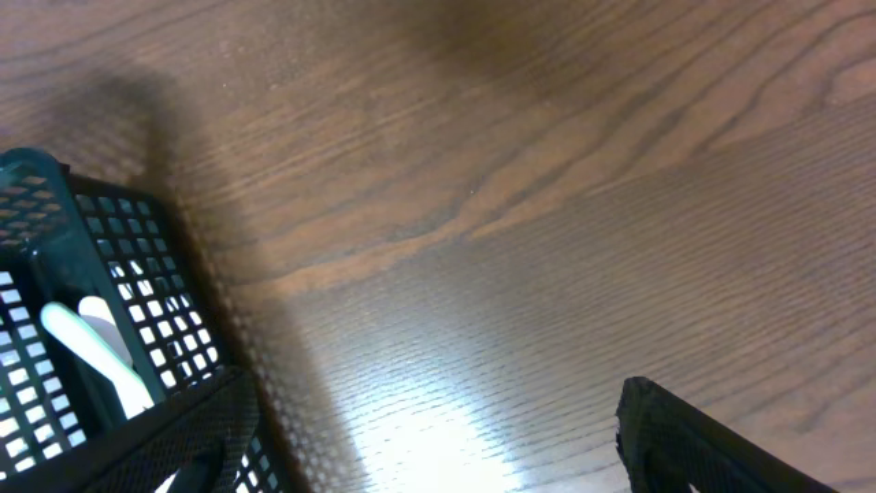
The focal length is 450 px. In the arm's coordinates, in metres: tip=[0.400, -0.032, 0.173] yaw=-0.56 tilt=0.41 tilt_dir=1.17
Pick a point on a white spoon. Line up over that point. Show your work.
White spoon: at (65, 323)
Spot straight below the gripper: (456, 294)
Gap right in the picture ≈ -0.246 m
Gap up in the picture ≈ -0.020 m
Picture right, in the arm's axes = (cos(yaw), sin(yaw)) = (cos(-0.56), sin(-0.56)) = (0.847, -0.531)
Picture up, in the arm's axes = (-sin(yaw), cos(yaw)) = (0.531, 0.847)
Move = gap right · picture right + gap up · picture up = -0.246 · (0.847, -0.531) + (-0.020) · (0.531, 0.847) = (-0.219, 0.114) m
Goal = tip + move = (0.400, -0.032) + (-0.219, 0.114) = (0.181, 0.082) m
Distance to move = √((-0.219)² + 0.114²) = 0.247 m
Already lined up (within 0.02 m)? 0.247 ≥ 0.02, so no
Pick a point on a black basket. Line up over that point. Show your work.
Black basket: at (86, 230)
Spot straight below the gripper: (456, 294)
Gap right in the picture ≈ -0.168 m
Gap up in the picture ≈ 0.039 m
Picture right, in the arm's axes = (cos(yaw), sin(yaw)) = (cos(-0.56), sin(-0.56)) = (0.847, -0.531)
Picture up, in the arm's axes = (-sin(yaw), cos(yaw)) = (0.531, 0.847)
Move = gap right · picture right + gap up · picture up = -0.168 · (0.847, -0.531) + 0.039 · (0.531, 0.847) = (-0.122, 0.122) m
Goal = tip + move = (0.400, -0.032) + (-0.122, 0.122) = (0.278, 0.090) m
Distance to move = √((-0.122)² + 0.122²) = 0.173 m
Already lined up (within 0.02 m)? 0.173 ≥ 0.02, so no
